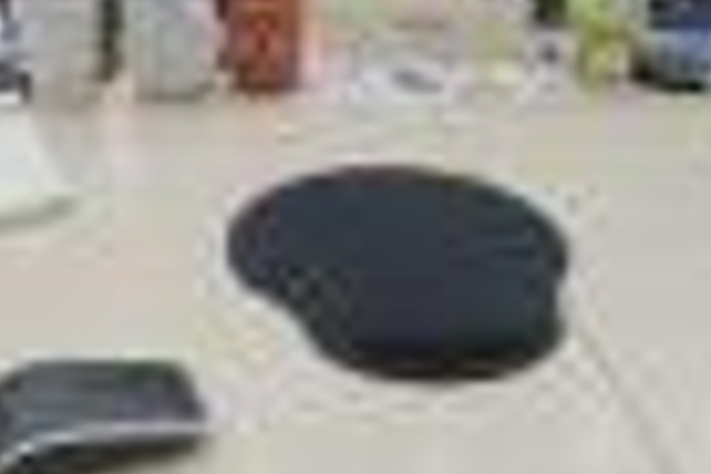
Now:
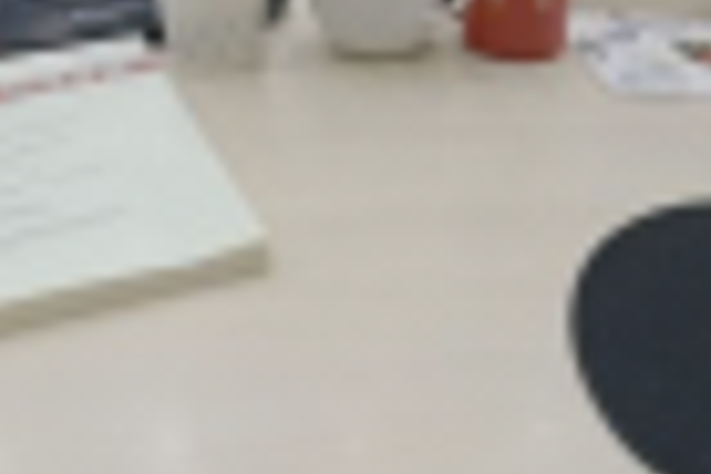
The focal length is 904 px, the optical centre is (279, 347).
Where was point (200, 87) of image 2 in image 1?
[51, 119]
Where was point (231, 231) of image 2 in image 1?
[46, 190]
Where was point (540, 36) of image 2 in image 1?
[281, 78]
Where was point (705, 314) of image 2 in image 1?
[315, 222]
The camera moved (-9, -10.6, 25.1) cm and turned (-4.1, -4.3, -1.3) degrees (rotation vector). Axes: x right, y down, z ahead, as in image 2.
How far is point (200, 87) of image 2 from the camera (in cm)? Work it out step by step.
In image 1: (51, 119)
Lens distortion: too large to triangulate
Depth ≈ 48.2 cm
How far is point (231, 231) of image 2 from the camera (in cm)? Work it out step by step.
In image 1: (46, 190)
Lens distortion: too large to triangulate
Depth ≈ 34.5 cm
